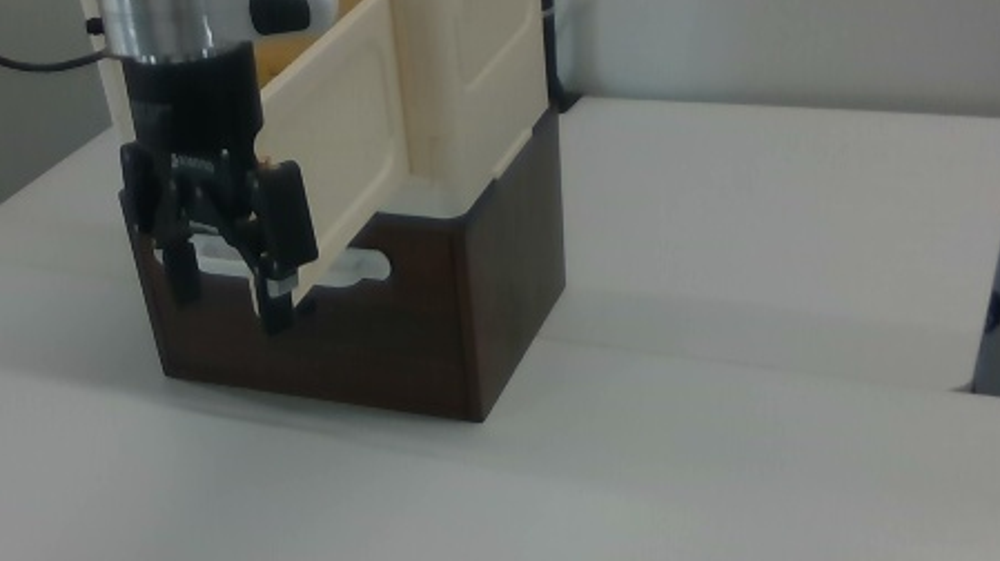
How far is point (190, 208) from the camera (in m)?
0.807
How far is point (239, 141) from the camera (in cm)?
76.3
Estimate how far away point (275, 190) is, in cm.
74.9
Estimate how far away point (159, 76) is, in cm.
74.1
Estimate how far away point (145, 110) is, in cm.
75.6
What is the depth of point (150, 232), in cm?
85.9
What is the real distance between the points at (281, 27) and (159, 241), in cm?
17.4
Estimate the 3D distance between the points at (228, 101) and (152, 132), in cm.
4.7
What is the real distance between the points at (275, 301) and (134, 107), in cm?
13.5
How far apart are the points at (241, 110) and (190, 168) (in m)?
0.053
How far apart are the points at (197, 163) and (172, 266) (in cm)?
8.9
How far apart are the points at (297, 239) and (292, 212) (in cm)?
2.0
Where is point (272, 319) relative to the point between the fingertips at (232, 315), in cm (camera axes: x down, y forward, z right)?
0.5, -4.2, 2.7
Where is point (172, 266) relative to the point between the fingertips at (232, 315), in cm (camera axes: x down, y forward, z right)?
-3.2, 1.4, -3.9
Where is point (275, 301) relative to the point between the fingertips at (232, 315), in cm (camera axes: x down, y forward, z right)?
-0.5, -5.1, 2.9
